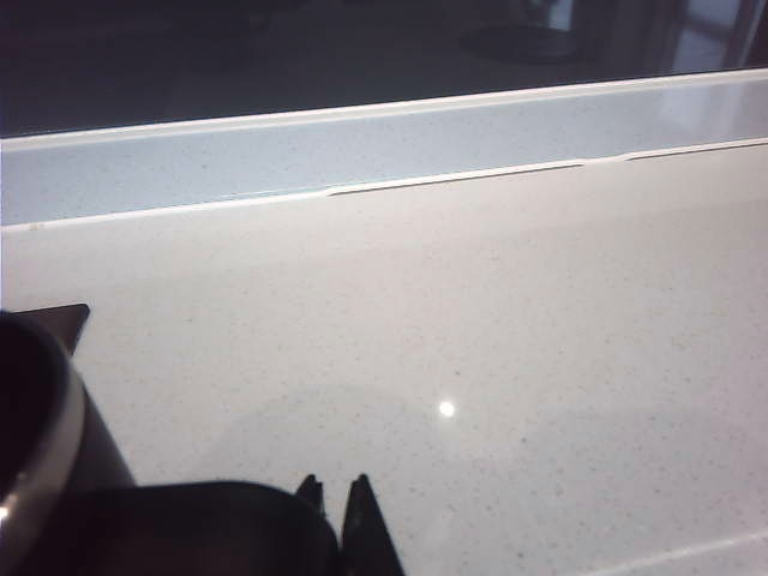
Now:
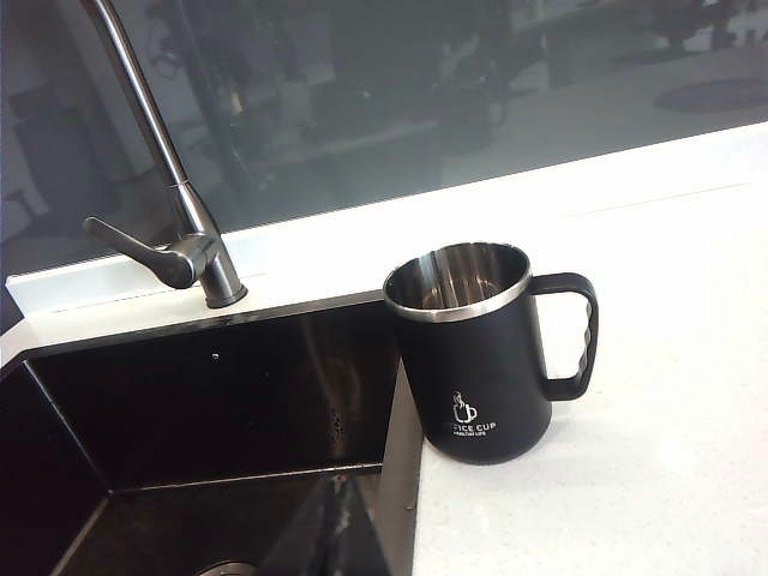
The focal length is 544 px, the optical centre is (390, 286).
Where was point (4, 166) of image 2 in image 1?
out of view
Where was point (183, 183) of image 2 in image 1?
out of view
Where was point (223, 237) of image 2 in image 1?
out of view
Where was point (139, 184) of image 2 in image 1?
out of view
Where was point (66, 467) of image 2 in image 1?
out of view
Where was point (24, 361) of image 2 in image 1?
out of view
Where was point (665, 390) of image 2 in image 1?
out of view
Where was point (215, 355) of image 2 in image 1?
out of view
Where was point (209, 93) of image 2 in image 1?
out of view
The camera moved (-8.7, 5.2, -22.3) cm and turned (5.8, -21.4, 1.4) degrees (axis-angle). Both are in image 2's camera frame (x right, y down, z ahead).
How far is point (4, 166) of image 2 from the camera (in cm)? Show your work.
Match in image 1: out of view, so can't triangulate
Depth by eye ≈ 66.9 cm
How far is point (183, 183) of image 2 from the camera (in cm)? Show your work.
Match in image 1: out of view, so can't triangulate
Depth by eye ≈ 57.3 cm
